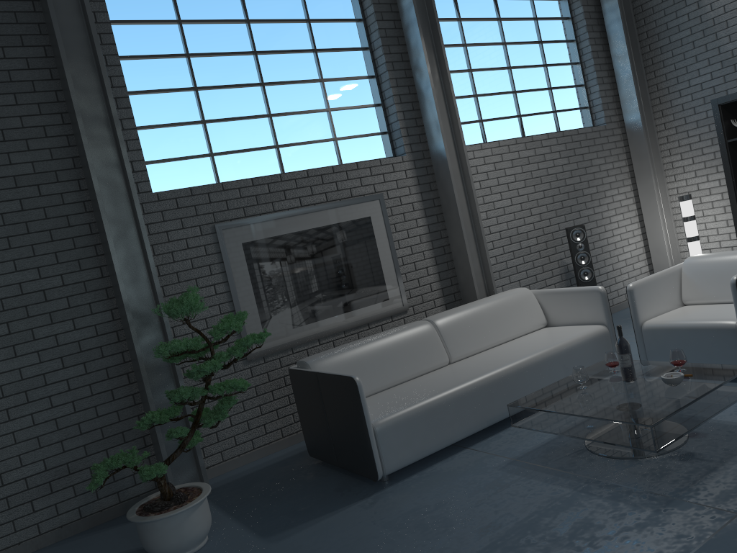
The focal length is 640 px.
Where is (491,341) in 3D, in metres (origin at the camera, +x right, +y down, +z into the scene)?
(0.92, 0.49, 4.80)

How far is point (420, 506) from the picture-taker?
10.7ft

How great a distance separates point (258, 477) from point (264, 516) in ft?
2.26

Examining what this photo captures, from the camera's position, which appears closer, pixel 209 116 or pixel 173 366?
pixel 173 366

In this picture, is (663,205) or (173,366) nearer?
(173,366)

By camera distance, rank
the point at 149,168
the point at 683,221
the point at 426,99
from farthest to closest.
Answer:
the point at 683,221 → the point at 426,99 → the point at 149,168

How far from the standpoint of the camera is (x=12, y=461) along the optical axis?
3807mm

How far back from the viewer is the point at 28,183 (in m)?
3.95

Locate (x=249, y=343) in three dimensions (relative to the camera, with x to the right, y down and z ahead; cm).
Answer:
(-61, 34, 325)

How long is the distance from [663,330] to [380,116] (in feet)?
9.56

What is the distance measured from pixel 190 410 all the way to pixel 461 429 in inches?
67.8

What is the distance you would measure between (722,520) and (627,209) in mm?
5134

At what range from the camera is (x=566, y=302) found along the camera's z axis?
4.96 m

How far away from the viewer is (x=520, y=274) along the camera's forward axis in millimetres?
6163

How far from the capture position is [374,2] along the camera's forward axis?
17.9ft

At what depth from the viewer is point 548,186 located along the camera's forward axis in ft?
21.2

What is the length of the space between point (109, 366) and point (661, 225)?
5732 mm

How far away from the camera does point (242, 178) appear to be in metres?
4.91

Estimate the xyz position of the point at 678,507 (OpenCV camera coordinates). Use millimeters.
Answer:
(1304, 971, 2685)

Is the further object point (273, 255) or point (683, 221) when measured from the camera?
point (683, 221)

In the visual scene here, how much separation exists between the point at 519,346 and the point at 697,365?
1.30 metres

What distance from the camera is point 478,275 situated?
559cm

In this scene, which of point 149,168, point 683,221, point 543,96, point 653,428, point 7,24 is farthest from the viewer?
point 543,96
